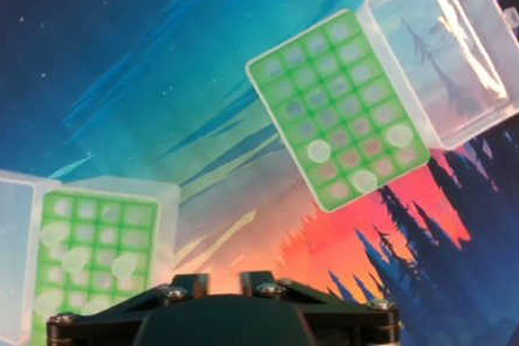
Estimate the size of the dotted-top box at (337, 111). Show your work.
Real size ≈ 12.1 cm
Opposite edges: (296, 37), (379, 187)
Size in pixels = sqrt((379 - 296)^2 + (187 - 37)^2) = 171 px
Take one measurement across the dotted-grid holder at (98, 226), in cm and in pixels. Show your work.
Real size ≈ 8.4 cm
Opposite edges: (38, 266), (149, 278)
Size in pixels = sqrt((149 - 38)^2 + (278 - 266)^2) = 112 px
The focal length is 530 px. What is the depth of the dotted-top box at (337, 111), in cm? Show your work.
Distance = focal length * real size / size in pixels = 530 * 12.1 / 171 = 37.5 cm
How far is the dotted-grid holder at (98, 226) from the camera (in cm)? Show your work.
Distance = focal length * real size / size in pixels = 530 * 8.4 / 112 = 39.8 cm
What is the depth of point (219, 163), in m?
0.523
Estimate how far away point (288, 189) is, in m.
0.519
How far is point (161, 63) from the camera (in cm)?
52.3
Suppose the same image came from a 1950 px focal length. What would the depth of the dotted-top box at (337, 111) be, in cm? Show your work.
Distance = focal length * real size / size in pixels = 1950 * 12.1 / 171 = 138.0 cm
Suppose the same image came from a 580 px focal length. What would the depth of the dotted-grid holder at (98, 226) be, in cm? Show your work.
Distance = focal length * real size / size in pixels = 580 * 8.4 / 112 = 43.5 cm
